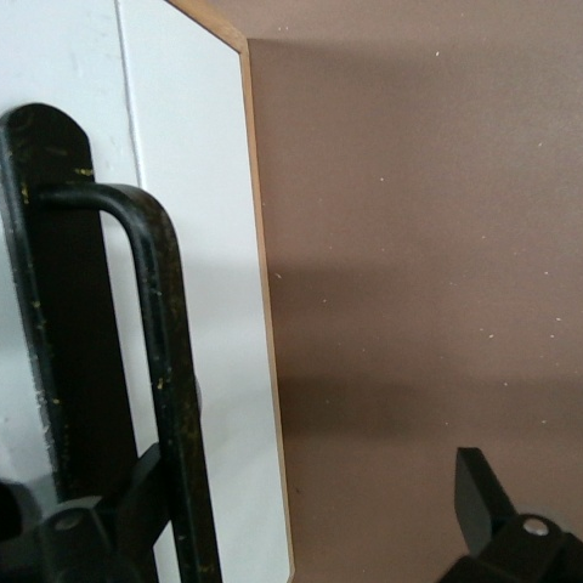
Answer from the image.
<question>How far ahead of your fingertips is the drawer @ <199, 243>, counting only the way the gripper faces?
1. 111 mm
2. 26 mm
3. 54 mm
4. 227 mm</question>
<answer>3</answer>
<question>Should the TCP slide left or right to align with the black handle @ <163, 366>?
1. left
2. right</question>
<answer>1</answer>
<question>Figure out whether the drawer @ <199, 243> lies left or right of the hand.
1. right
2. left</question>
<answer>2</answer>
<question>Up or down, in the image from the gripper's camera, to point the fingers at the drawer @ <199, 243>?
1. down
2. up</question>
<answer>2</answer>
